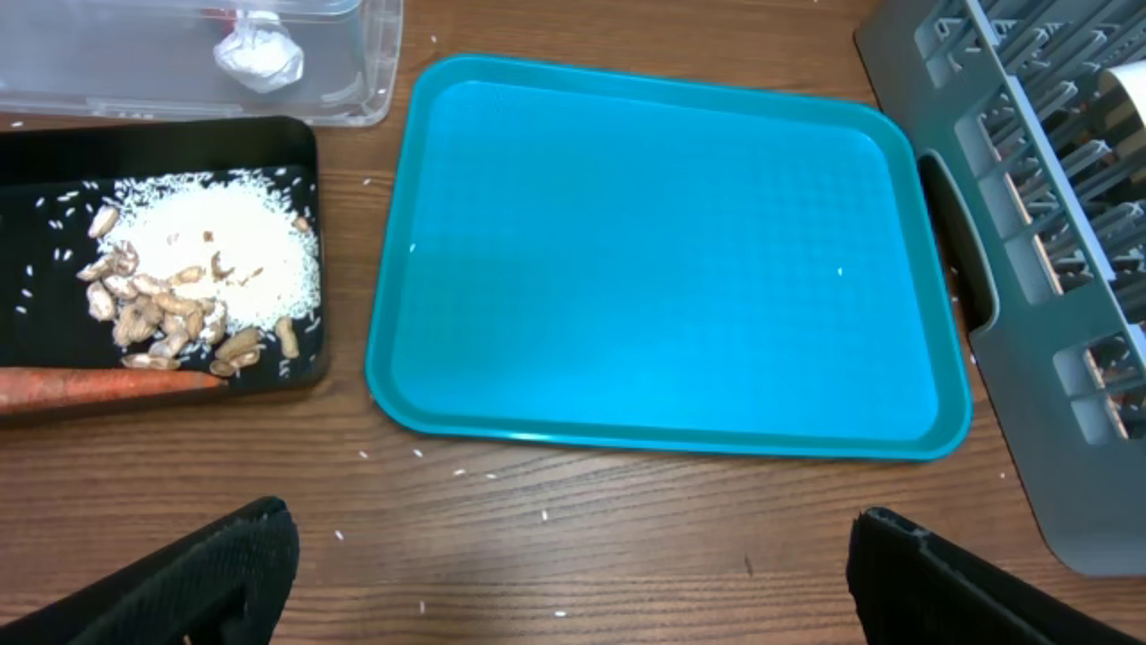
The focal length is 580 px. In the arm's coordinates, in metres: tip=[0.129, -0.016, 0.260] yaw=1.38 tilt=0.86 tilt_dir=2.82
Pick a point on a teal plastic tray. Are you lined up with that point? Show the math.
Teal plastic tray: pixel (663, 289)
Going straight down, the gripper lands at: (504, 553)
Error right in the picture ≈ 0.103 m
Error up in the picture ≈ 0.178 m
Picture right, in the arm's axes = (cos(yaw), sin(yaw)) = (cos(1.38), sin(1.38)) = (0.190, 0.982)
Picture up, in the arm's axes = (-sin(yaw), cos(yaw)) = (-0.982, 0.190)
Move = error right × picture right + error up × picture up = 0.103 × (0.190, 0.982) + 0.178 × (-0.982, 0.190) = (-0.155, 0.135) m
Target = tip + move = (0.129, -0.016) + (-0.155, 0.135) = (-0.026, 0.119) m
Length of the move = √((-0.155)² + 0.135²) = 0.206 m
Lined up (within 0.02 m)? 0.206 ≥ 0.02, so no
